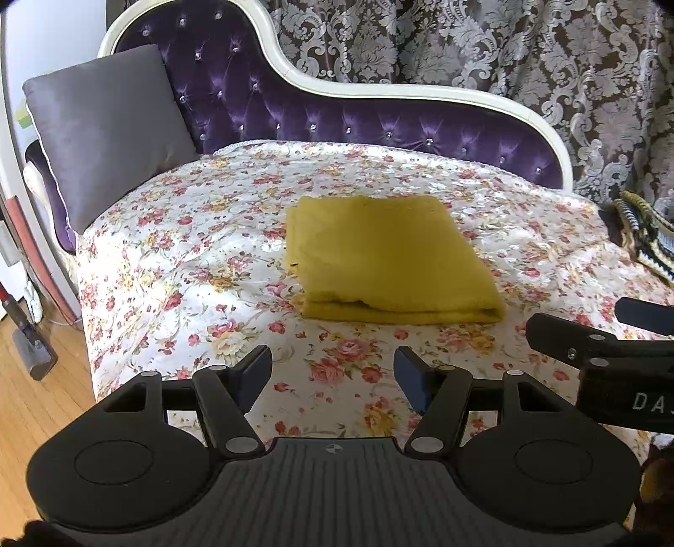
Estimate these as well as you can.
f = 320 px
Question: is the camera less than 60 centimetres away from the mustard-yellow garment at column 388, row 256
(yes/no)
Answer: Yes.

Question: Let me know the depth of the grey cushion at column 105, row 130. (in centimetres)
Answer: 42.4 centimetres.

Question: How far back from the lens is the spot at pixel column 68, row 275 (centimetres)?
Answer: 61.1 centimetres.

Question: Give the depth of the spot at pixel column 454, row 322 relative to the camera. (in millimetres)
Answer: 256 millimetres.

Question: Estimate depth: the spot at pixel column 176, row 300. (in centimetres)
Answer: 27.0 centimetres.

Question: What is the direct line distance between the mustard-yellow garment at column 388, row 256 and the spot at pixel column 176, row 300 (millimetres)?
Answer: 210 millimetres.

